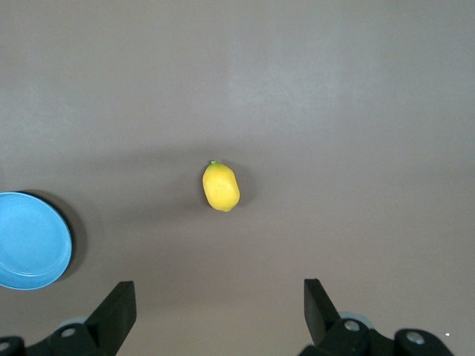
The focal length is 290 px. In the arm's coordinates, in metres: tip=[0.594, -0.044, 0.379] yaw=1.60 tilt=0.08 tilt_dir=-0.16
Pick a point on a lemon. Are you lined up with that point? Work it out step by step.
Lemon: pixel (220, 185)
Where the gripper would land: (233, 174)
Gap right in the picture ~ -0.023 m
Gap up in the picture ~ -0.012 m
Picture right, in the arm's axes = (cos(yaw), sin(yaw)) = (cos(1.60), sin(1.60)) = (-0.029, 1.000)
Picture up, in the arm's axes = (-sin(yaw), cos(yaw)) = (-1.000, -0.029)
Move = gap right * picture right + gap up * picture up = -0.023 * (-0.029, 1.000) + (-0.012) * (-1.000, -0.029) = (0.013, -0.023) m
Goal = tip + move = (0.594, -0.044) + (0.013, -0.023) = (0.607, -0.067) m
Distance to move = sqrt(0.013**2 + (-0.023)**2) = 0.026 m
Lined up (within 0.02 m)? 0.026 >= 0.02, so no
